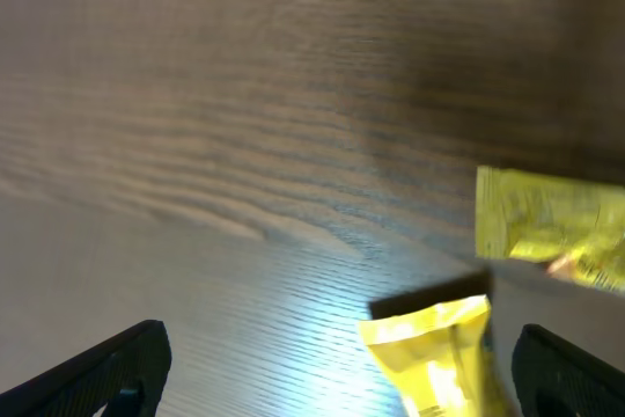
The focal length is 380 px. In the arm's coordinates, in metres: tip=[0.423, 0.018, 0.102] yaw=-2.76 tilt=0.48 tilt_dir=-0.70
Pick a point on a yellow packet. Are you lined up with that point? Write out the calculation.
Yellow packet: at (432, 355)
Going straight down, the gripper lands at: (385, 264)
Offset right in the picture ≈ 0.026 m
Offset up in the picture ≈ -0.037 m
Picture right, in the arm's axes = (cos(yaw), sin(yaw)) = (cos(-2.76), sin(-2.76)) = (-0.928, -0.372)
Picture up, in the arm's axes = (-sin(yaw), cos(yaw)) = (0.372, -0.928)
Move = offset right · picture right + offset up · picture up = 0.026 · (-0.928, -0.372) + (-0.037) · (0.372, -0.928) = (-0.038, 0.025) m
New position = tip + move = (0.423, 0.018) + (-0.038, 0.025) = (0.385, 0.043) m
Length of the move = √((-0.038)² + 0.025²) = 0.045 m
Lined up (within 0.02 m)? 0.045 ≥ 0.02, so no
